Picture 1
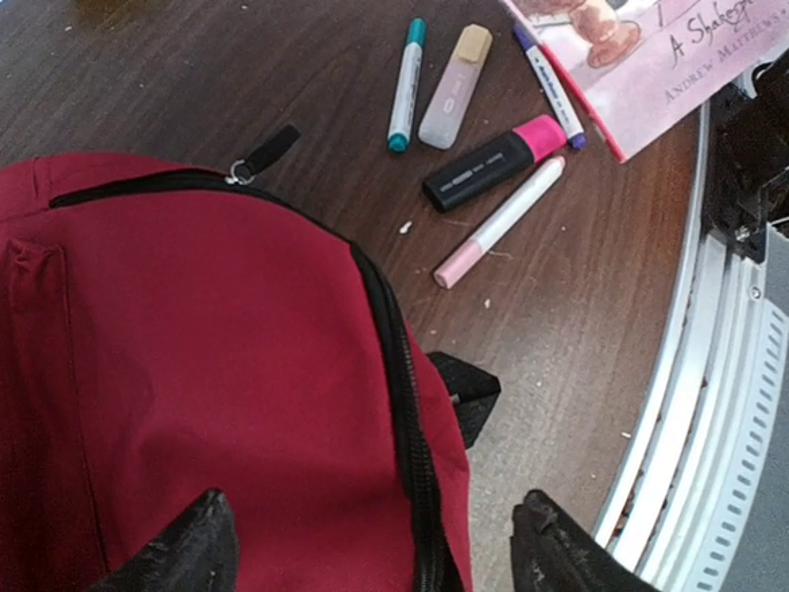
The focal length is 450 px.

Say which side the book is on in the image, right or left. Right
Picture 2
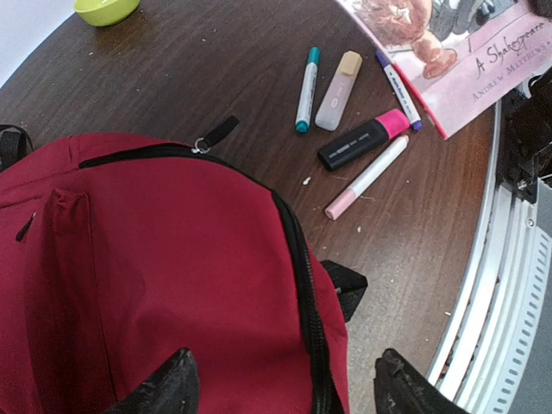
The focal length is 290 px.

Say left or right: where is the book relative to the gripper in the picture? Right
